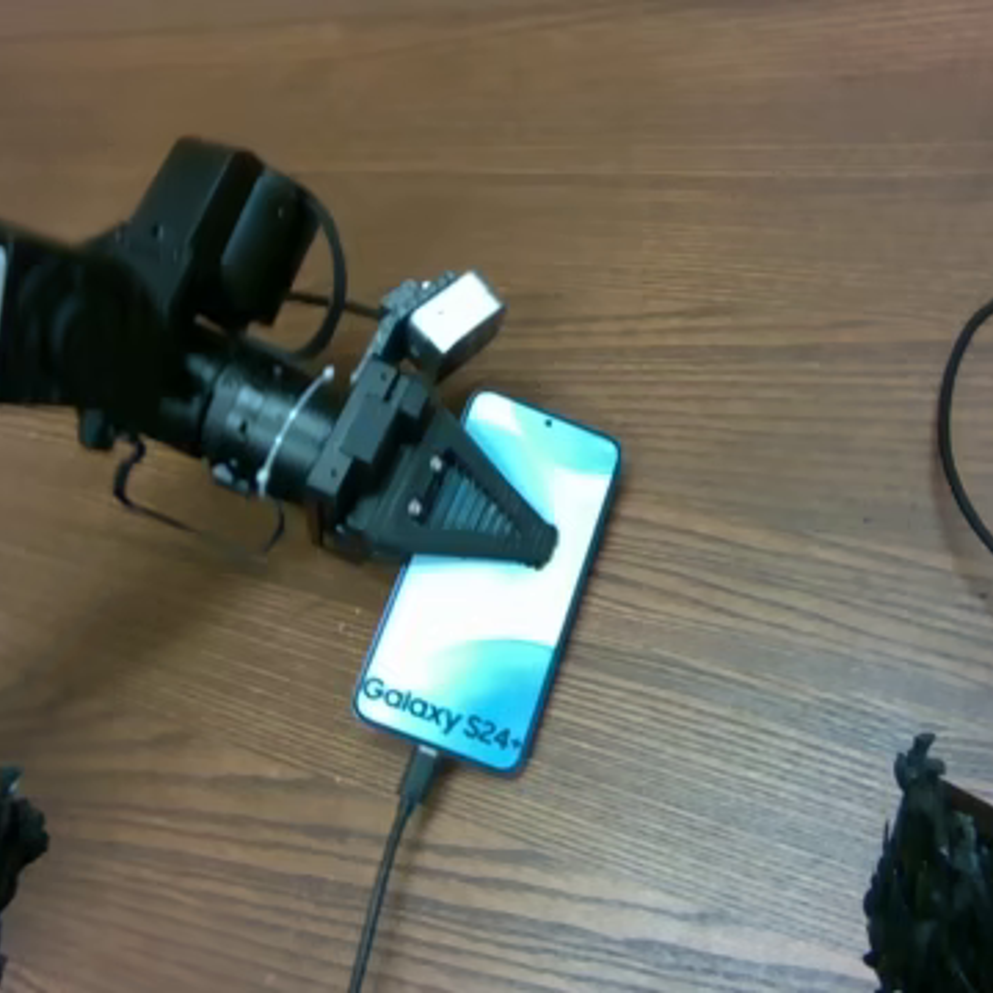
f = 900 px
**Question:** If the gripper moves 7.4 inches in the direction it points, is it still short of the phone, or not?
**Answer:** Yep

